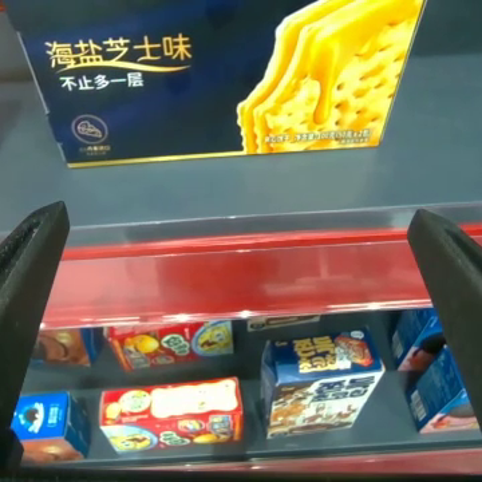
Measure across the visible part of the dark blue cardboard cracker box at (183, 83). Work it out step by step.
True size: about 19.9 cm
Endpoints: (36, 83), (398, 83)
Apparent size = 398 - 36 = 362 px
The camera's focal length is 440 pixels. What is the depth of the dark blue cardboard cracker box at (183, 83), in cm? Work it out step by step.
Depth = focal length * true size / apparent size = 440 * 19.9 / 362 = 24.2 cm
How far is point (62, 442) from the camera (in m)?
0.506
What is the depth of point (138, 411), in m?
0.509
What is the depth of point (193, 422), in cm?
51.4
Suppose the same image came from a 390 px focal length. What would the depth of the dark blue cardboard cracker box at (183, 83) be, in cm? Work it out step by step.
Depth = focal length * true size / apparent size = 390 * 19.9 / 362 = 21.4 cm
